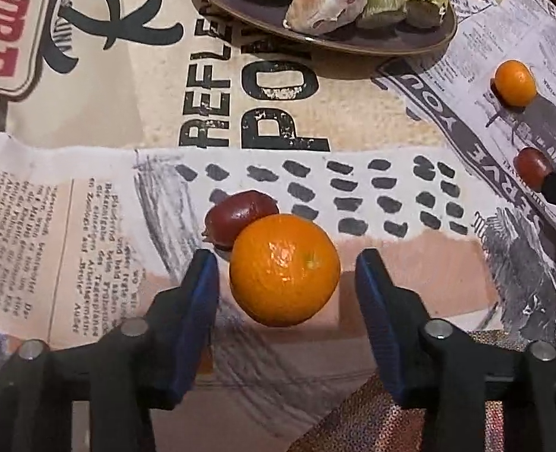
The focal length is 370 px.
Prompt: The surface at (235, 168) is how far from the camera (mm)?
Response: 158 mm

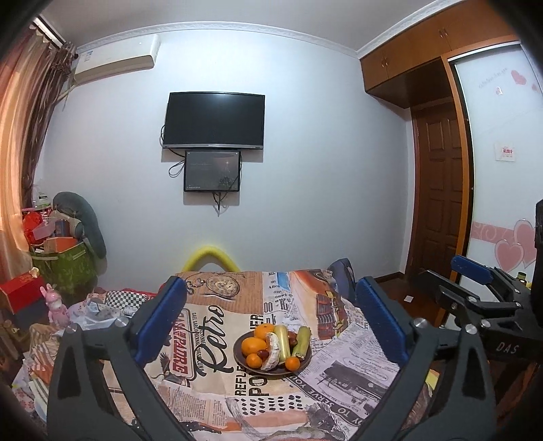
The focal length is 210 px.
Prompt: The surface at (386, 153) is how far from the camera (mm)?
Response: 1857 mm

